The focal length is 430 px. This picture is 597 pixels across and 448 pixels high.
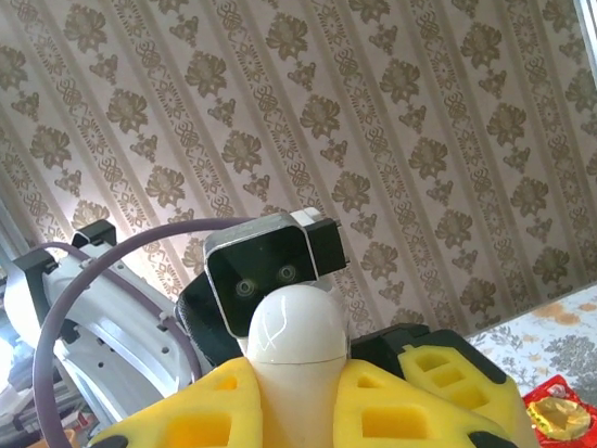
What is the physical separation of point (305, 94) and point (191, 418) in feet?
2.188

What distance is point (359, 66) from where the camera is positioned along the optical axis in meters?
0.685

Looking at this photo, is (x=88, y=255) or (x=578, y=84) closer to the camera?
(x=88, y=255)

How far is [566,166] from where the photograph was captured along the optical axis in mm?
735

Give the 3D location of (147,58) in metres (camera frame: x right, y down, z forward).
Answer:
(-0.241, -0.264, 0.666)

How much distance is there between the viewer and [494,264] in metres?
0.767

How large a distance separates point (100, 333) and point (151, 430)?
1.091 ft

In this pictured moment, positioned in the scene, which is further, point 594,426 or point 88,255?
point 594,426

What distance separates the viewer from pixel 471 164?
2.388 feet

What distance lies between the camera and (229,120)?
2.274ft

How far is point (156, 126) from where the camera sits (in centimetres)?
68.9

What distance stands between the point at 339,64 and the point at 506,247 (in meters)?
0.437

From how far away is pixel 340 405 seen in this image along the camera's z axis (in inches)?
2.84

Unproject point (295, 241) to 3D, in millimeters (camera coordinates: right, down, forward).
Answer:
(-1, 7, 170)

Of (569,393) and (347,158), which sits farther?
(347,158)

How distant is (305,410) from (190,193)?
26.24 inches

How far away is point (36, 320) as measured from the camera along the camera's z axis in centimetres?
36.5

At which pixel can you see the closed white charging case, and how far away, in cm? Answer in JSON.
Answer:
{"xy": [294, 332], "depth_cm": 8.4}
